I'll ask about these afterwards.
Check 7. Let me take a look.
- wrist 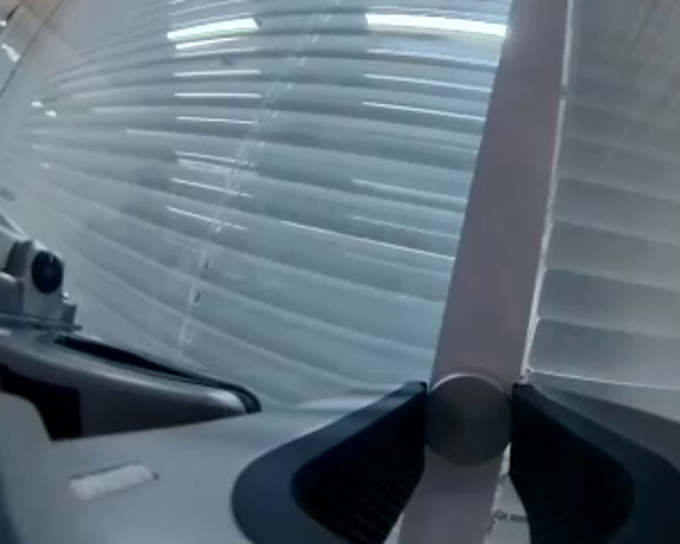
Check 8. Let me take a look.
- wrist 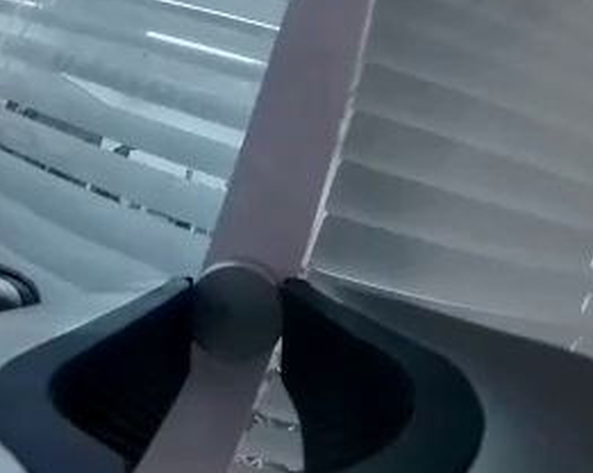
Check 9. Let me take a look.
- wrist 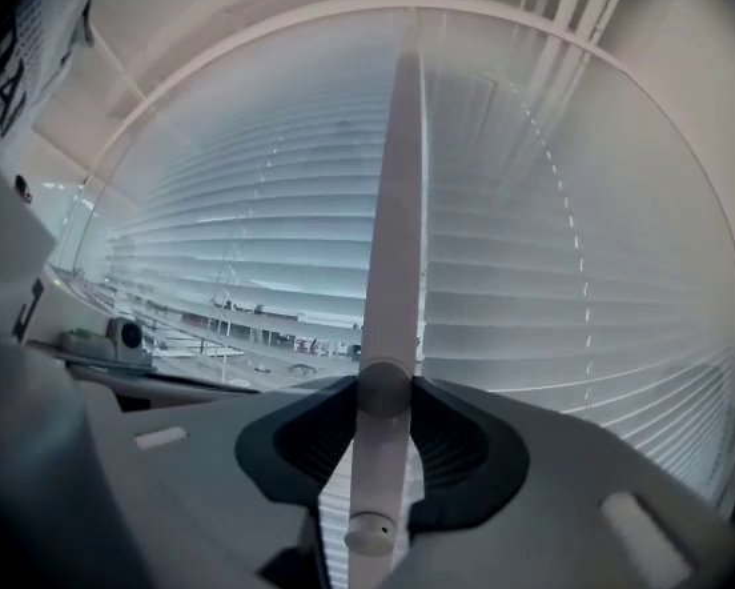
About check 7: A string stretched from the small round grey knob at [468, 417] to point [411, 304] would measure 2.5 inches.
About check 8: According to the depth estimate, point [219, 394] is 4.8 inches from the camera.
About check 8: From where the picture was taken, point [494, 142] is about 5.9 inches away.
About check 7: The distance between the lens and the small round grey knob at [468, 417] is 3.8 inches.
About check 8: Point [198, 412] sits 4.8 inches from the camera.
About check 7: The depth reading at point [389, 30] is 7.5 inches.
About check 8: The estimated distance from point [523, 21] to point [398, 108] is 3.7 inches.
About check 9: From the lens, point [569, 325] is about 4.5 inches away.
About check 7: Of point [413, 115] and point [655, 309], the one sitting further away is point [413, 115].
